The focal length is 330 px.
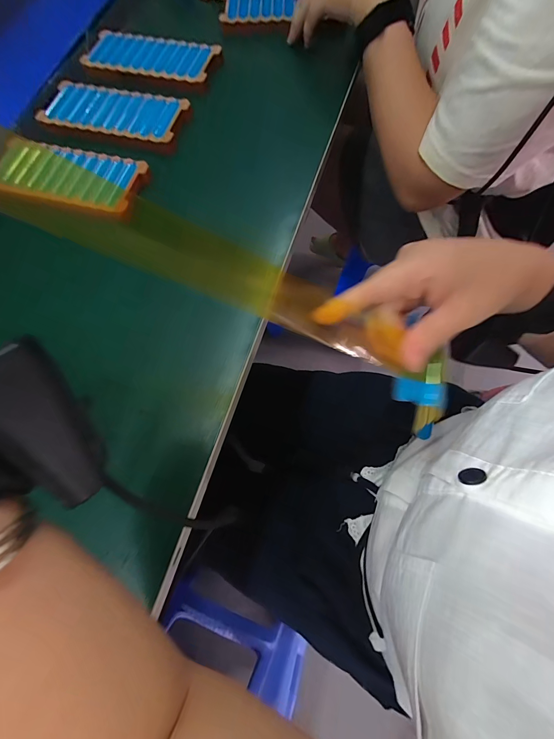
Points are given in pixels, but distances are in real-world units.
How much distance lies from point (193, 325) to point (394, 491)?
0.894ft

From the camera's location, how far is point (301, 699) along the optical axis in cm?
58.7

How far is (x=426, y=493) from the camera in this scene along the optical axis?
216 millimetres

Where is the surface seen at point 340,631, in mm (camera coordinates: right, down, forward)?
(66, 272, 339)

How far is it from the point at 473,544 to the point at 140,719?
176 mm

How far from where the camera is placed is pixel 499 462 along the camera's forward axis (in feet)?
0.64

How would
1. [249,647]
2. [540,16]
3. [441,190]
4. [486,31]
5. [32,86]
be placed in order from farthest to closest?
[32,86], [249,647], [441,190], [486,31], [540,16]

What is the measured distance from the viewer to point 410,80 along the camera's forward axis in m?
0.35

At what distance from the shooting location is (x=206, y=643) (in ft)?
2.12

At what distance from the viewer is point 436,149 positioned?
0.34 meters

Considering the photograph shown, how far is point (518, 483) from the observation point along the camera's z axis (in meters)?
0.17

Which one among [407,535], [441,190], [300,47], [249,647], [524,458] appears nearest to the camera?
[524,458]

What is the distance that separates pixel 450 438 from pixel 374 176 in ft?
1.59

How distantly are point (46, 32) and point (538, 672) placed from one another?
141.8cm

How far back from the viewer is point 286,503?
1.277 feet

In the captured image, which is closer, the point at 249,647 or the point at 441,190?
the point at 441,190

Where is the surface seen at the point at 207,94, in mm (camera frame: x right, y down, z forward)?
(-87, -344, 410)

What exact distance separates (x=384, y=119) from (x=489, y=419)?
1.156ft

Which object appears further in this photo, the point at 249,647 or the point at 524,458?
the point at 249,647

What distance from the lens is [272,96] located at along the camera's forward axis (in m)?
0.44

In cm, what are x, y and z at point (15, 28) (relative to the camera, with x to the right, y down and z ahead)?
(-67.3, -87.9, 84.4)

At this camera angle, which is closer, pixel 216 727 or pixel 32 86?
pixel 216 727

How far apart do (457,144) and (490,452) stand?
0.30 m
